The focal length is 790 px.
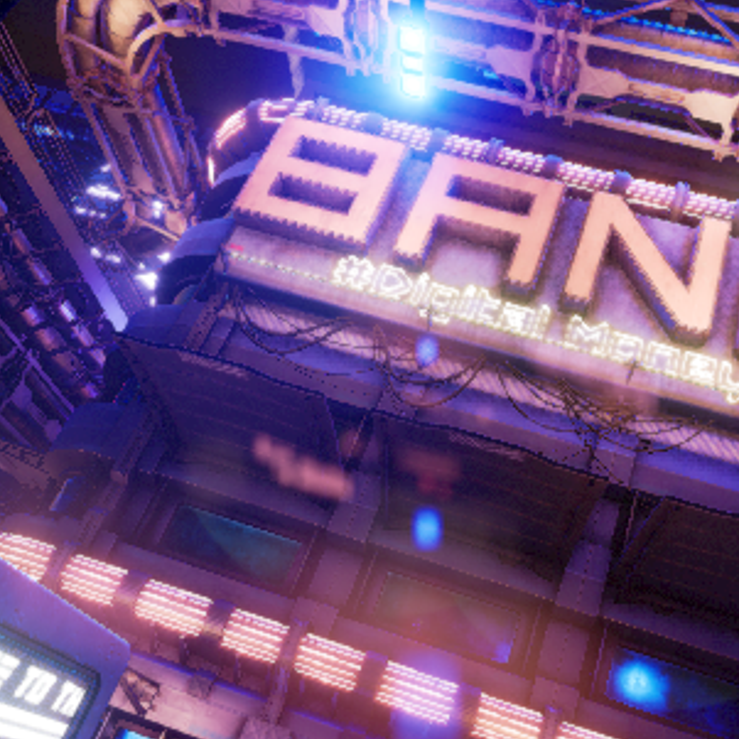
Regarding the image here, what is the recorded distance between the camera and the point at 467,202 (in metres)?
19.1

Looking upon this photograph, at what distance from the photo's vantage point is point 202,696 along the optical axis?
49.2 feet

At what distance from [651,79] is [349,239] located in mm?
8495

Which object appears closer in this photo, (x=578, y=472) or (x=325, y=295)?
(x=578, y=472)

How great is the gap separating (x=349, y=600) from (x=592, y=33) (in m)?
14.1

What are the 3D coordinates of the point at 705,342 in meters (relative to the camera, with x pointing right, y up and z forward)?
(7.68, 0.57, 17.38)

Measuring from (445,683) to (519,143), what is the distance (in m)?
16.9

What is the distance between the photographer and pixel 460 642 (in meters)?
16.0

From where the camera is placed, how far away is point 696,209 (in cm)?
1987

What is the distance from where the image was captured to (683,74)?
19.2 m

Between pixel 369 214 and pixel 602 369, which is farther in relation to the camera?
pixel 369 214

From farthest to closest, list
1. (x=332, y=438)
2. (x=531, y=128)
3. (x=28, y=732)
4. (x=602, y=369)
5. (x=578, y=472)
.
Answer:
1. (x=531, y=128)
2. (x=602, y=369)
3. (x=332, y=438)
4. (x=578, y=472)
5. (x=28, y=732)

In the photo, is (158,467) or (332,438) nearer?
(332,438)

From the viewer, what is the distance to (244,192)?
19.7 meters

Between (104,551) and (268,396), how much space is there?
5.49 meters

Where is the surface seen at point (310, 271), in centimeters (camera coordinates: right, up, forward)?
(-132, 226, 1912)

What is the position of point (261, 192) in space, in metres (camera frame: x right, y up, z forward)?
(-2.52, 4.19, 19.66)

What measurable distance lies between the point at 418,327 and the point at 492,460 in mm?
5597

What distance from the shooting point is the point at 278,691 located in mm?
14736

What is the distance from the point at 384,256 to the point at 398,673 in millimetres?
9735

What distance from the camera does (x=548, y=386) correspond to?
1792 centimetres

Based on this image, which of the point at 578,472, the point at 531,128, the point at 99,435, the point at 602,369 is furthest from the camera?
the point at 531,128

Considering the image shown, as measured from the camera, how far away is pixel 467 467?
1394 centimetres
